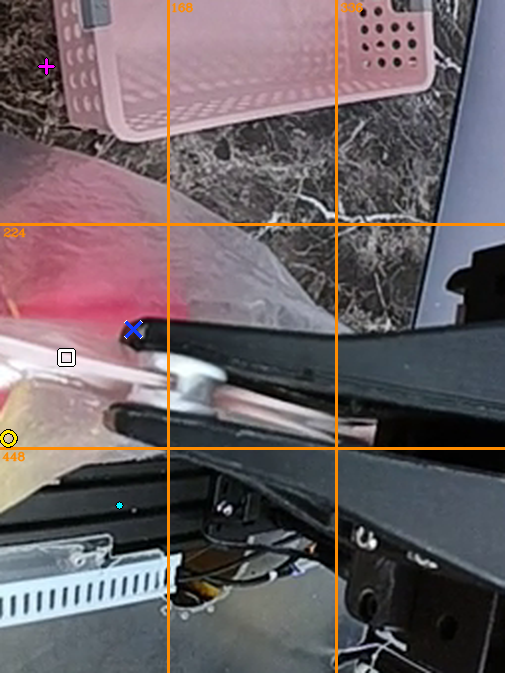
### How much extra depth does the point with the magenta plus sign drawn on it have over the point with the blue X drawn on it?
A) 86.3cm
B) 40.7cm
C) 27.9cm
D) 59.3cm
C

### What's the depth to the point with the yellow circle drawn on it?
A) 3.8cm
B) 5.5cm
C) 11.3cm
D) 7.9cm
C

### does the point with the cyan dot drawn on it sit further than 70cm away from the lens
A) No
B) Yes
A

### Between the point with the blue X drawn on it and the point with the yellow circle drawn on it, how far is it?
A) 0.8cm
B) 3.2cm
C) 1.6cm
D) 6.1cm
B

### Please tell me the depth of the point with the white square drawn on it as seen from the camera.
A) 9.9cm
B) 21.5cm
A

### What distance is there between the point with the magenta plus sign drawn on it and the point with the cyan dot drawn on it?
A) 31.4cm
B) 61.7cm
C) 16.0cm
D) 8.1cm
A

